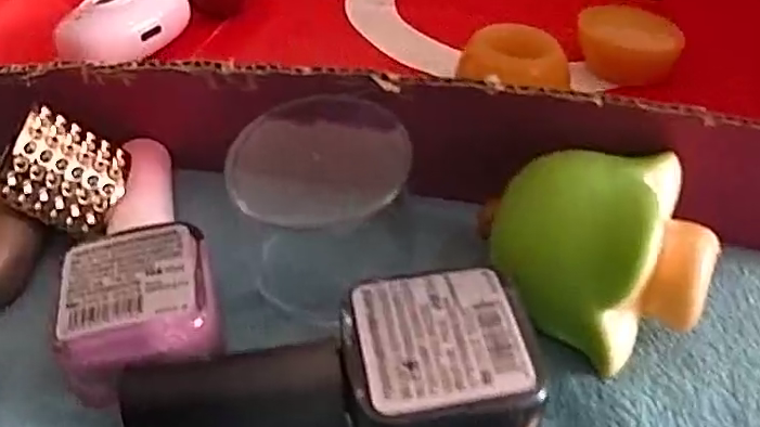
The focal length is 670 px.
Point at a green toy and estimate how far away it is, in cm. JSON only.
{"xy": [593, 245], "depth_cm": 12.0}
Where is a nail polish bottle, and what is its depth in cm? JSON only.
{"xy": [136, 289], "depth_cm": 12.7}
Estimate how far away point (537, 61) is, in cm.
18.1
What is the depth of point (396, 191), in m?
0.125
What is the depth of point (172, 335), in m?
0.122
